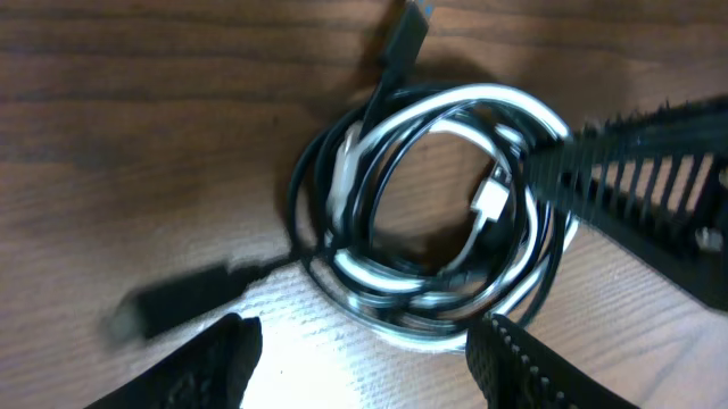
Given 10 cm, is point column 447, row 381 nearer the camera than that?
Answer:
no
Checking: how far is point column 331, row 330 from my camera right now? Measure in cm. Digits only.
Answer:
15.7
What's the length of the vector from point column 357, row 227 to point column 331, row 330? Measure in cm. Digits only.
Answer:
4.6
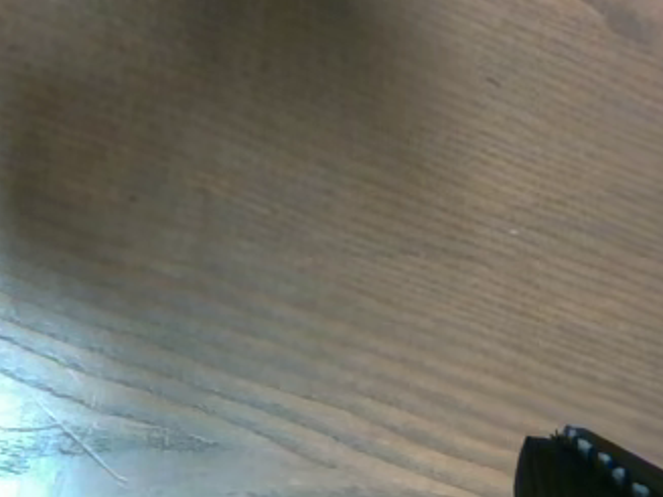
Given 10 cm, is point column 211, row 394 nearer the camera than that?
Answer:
no
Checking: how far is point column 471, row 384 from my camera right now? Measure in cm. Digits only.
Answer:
24.9
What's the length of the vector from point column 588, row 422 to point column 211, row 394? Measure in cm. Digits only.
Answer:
14.5
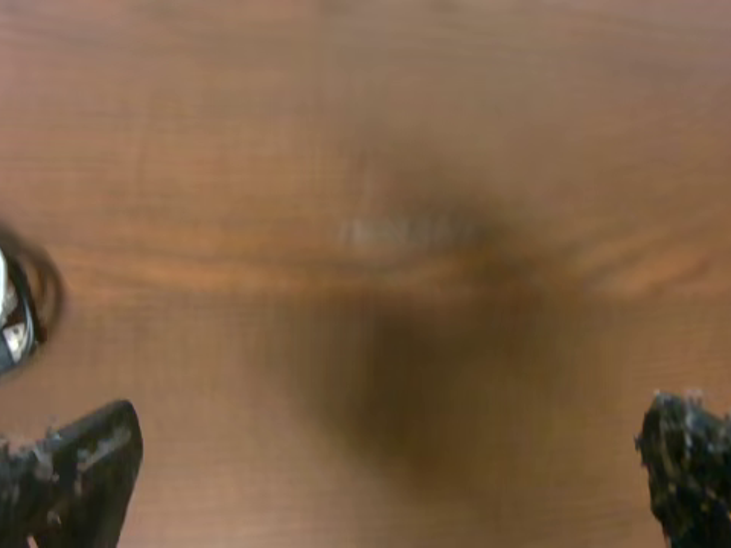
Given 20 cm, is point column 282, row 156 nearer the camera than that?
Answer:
no
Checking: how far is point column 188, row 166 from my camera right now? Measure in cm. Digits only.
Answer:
31.5
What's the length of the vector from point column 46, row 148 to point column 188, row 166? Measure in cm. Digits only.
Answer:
9.0
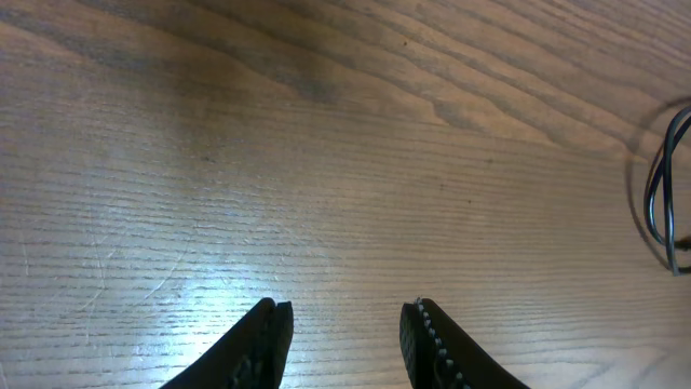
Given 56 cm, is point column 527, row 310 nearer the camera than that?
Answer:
yes
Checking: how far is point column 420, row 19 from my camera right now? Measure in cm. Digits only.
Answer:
18.8
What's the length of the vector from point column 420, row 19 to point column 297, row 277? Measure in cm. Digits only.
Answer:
15.4
